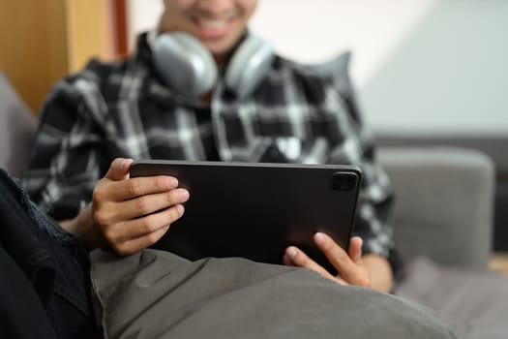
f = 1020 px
Question: Not the length, the width: how wide is the sofa armrest in m?
Answer: 0.22

Question: how long is the thing, the headphone ear cup seen at 184,64
(in m)
Answer: 0.10

Question: Can you tell how far the over-ear headphone is from the camera in m?
Answer: 1.39

